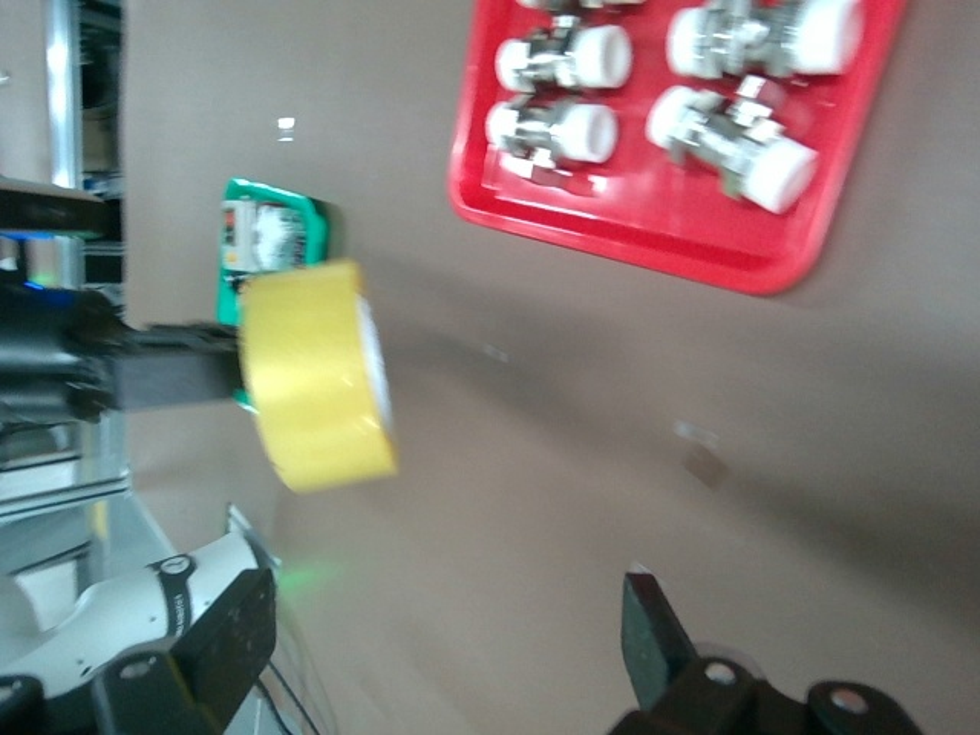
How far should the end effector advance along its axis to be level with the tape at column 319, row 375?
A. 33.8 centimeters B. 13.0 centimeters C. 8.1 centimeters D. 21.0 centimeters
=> B
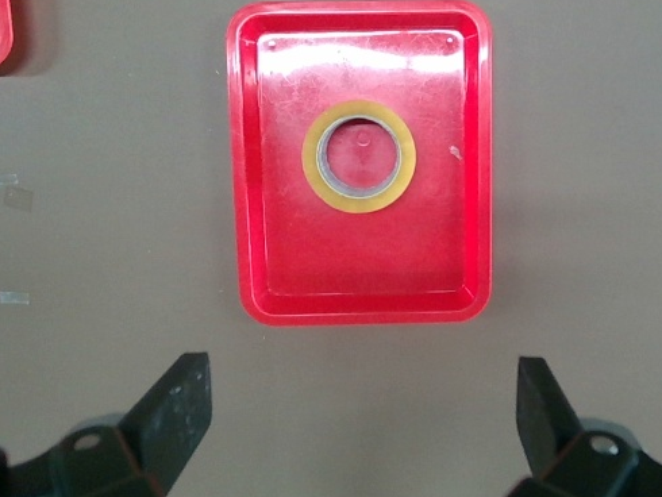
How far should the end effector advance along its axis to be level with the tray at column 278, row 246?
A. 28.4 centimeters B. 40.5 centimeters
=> B
